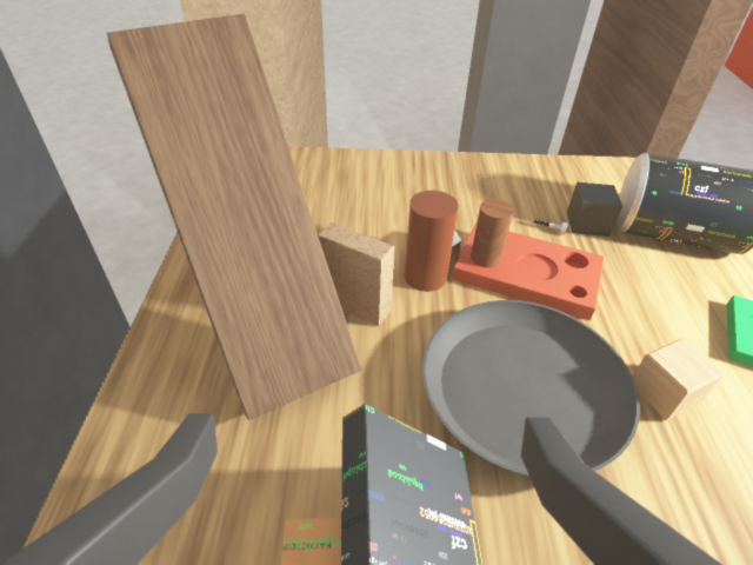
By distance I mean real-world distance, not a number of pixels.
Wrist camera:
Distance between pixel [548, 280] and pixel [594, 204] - 10 cm
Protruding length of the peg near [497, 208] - 5 cm
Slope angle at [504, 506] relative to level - 0 degrees
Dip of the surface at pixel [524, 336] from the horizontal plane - 0 degrees
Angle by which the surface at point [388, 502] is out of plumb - 47 degrees
